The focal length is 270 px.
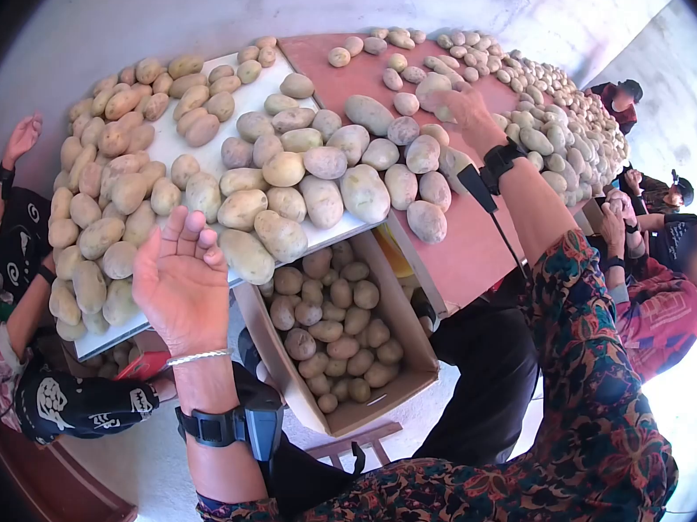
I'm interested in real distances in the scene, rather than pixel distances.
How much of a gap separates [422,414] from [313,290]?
52.1 cm

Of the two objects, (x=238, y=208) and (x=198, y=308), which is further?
(x=238, y=208)

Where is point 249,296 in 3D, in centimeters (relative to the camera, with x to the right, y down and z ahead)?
(-20.1, 7.1, 51.9)

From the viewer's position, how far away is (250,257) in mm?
323

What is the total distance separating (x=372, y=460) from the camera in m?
0.602

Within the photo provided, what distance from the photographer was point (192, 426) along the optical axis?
182 millimetres

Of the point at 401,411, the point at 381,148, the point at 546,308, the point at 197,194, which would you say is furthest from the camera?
the point at 401,411

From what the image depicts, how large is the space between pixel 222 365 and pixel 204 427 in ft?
0.209

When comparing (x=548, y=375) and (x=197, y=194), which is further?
(x=197, y=194)

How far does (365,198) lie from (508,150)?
0.204 meters

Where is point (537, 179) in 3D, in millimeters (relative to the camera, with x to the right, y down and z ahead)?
(209, -93, 238)

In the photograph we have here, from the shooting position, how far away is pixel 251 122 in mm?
391

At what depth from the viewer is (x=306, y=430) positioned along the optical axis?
0.637 m

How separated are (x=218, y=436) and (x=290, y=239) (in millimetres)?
243

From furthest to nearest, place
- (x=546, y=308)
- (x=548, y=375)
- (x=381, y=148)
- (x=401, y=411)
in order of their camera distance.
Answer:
(x=401, y=411) > (x=381, y=148) > (x=546, y=308) > (x=548, y=375)

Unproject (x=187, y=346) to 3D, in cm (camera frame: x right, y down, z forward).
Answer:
(-13.3, 6.9, 18.6)

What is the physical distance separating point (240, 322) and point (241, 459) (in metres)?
0.533

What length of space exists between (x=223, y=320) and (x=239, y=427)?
0.104 meters

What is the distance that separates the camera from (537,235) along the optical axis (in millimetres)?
234

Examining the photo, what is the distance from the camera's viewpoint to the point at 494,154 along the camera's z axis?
0.277m

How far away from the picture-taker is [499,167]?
0.271 metres

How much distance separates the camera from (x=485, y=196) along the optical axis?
1.037 feet

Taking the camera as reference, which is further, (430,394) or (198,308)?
(430,394)
